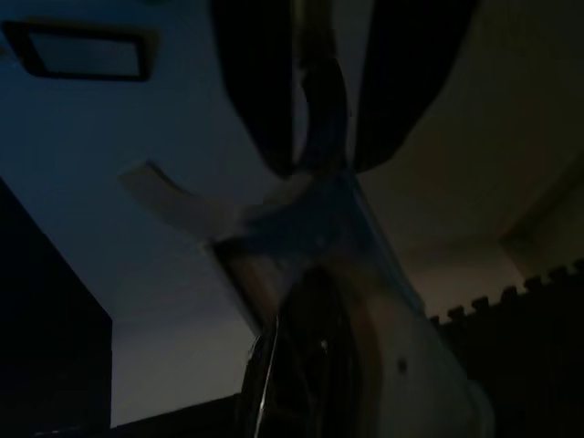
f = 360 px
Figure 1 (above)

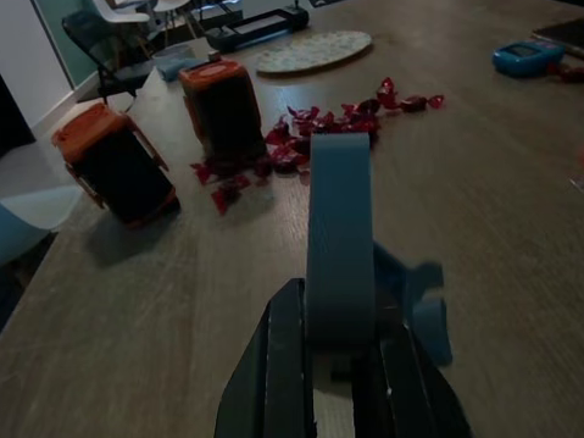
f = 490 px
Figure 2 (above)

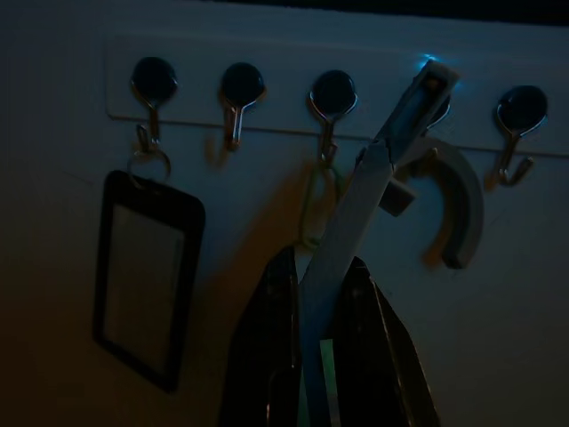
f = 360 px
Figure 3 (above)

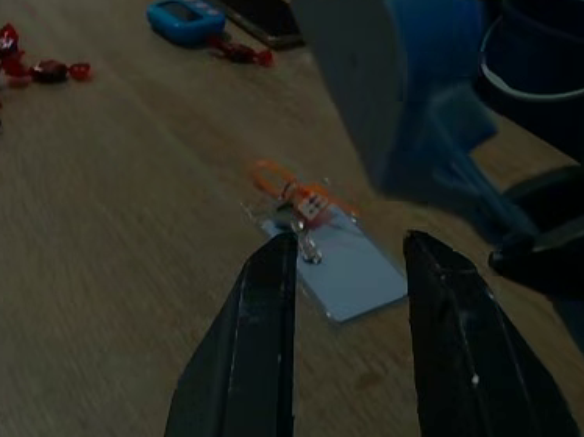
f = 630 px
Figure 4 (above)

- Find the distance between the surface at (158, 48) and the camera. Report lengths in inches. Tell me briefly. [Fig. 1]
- Somewhere near 13.8 inches.
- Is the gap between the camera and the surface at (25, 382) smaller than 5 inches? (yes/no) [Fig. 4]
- No.
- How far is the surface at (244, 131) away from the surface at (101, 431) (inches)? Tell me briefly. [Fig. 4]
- Straight line: 9.5 inches.
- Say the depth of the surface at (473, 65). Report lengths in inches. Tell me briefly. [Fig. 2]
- Approximately 22.7 inches.
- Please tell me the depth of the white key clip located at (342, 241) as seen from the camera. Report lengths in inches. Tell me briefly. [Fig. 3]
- 3.6 inches or so.
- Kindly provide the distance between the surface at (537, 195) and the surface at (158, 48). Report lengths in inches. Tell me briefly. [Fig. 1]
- Best guess: 32.3 inches.
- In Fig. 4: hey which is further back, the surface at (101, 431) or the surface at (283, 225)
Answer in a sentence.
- The surface at (283, 225) lies farther out.
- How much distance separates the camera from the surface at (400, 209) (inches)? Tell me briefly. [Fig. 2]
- Around 14.2 inches.
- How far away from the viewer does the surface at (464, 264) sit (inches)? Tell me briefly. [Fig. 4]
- About 3.7 inches.
